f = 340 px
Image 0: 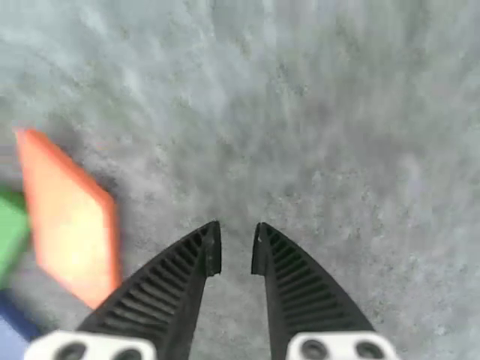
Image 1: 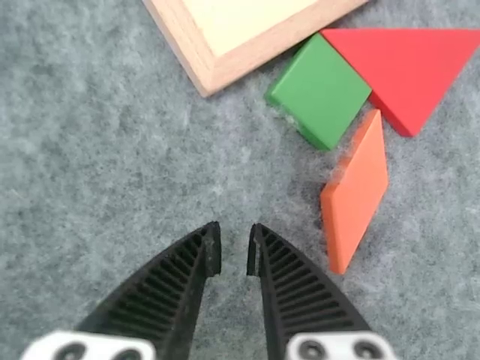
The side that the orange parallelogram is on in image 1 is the right.
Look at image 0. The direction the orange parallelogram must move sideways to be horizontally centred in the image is right.
